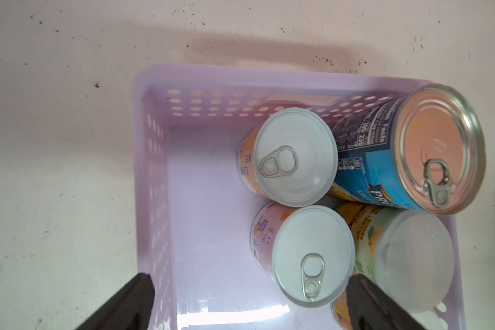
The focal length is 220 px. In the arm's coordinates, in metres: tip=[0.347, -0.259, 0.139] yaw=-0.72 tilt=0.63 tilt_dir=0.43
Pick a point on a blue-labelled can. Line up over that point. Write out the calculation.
Blue-labelled can: at (409, 150)
Going straight down, the gripper lands at: (212, 230)
Offset right in the image ≈ 0.115 m
Offset up in the image ≈ 0.063 m
Image right, in the arm's axes = (cos(yaw), sin(yaw)) = (cos(-0.72), sin(-0.72)) = (0.752, -0.659)
Image up, in the arm's axes = (-sin(yaw), cos(yaw)) = (0.659, 0.752)
Move = offset right * image right + offset up * image up = 0.115 * (0.752, -0.659) + 0.063 * (0.659, 0.752) = (0.128, -0.028) m
Target = tip + move = (0.347, -0.259) + (0.128, -0.028) = (0.475, -0.287) m
Length of the move = sqrt(0.128^2 + (-0.028)^2) = 0.131 m
Lined up to begin with (within 0.02 m)? 0.131 >= 0.02, so no
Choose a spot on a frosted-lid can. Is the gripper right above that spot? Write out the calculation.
Frosted-lid can: at (416, 258)
Going straight down, the gripper lands at: (212, 230)
Offset right in the image ≈ 0.148 m
Offset up in the image ≈ -0.013 m
Image right, in the arm's axes = (cos(yaw), sin(yaw)) = (cos(-0.72), sin(-0.72)) = (0.752, -0.659)
Image up, in the arm's axes = (-sin(yaw), cos(yaw)) = (0.659, 0.752)
Move = offset right * image right + offset up * image up = 0.148 * (0.752, -0.659) + (-0.013) * (0.659, 0.752) = (0.103, -0.107) m
Target = tip + move = (0.347, -0.259) + (0.103, -0.107) = (0.450, -0.366) m
Length of the move = sqrt(0.103^2 + (-0.107)^2) = 0.149 m
Lined up (within 0.02 m)? 0.149 >= 0.02, so no
